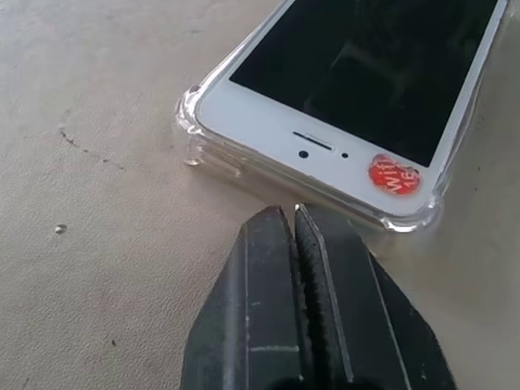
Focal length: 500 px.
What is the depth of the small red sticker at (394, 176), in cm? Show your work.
Physical size: about 1.1 cm
Endpoints: (371, 165), (417, 188)
Size in pixels = sqrt((417 - 371)^2 + (188 - 165)^2) = 51 px
Depth = focal length * physical size / size in pixels = 500 * 1.1 / 51 = 10.8 cm
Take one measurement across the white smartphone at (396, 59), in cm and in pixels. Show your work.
Physical size: about 5.8 cm
Endpoints: (277, 9), (474, 92)
Size in pixels = sqrt((474 - 277)^2 + (92 - 9)^2) = 214 px
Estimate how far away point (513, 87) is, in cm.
13.7
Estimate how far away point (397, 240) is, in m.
0.103
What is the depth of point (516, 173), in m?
0.117
